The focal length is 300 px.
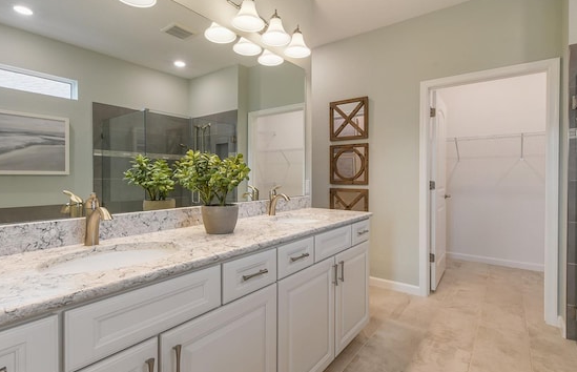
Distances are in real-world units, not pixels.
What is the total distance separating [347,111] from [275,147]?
1319 millimetres

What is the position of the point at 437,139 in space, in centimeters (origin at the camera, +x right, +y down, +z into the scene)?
(153, -48, 299)

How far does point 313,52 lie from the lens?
3643 mm

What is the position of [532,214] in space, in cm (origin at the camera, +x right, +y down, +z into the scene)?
(293, 34, 353)

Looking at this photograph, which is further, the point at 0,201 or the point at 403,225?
the point at 403,225

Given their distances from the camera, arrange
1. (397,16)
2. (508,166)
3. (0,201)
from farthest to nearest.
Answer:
(508,166), (397,16), (0,201)

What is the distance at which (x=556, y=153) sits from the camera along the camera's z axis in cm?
224

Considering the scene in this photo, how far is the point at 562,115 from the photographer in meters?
2.22

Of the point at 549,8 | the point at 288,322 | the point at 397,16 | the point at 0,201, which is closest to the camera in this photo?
the point at 0,201

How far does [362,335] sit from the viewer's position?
2217 mm

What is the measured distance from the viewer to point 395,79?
117 inches

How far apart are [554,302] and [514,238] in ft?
5.14

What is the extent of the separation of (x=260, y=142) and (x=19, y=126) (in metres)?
1.35

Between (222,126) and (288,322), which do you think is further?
(222,126)

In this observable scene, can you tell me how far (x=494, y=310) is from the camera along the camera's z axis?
8.51 ft

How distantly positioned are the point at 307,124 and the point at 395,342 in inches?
72.8

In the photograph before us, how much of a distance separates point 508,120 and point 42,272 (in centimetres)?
452

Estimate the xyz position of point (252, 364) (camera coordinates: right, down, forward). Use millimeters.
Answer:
(-145, 729, 1249)

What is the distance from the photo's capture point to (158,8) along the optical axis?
1.55m

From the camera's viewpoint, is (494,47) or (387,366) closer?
(387,366)

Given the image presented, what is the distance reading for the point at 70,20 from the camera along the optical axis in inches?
49.2

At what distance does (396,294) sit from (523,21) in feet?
8.69

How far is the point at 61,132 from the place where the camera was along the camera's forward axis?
1229 mm
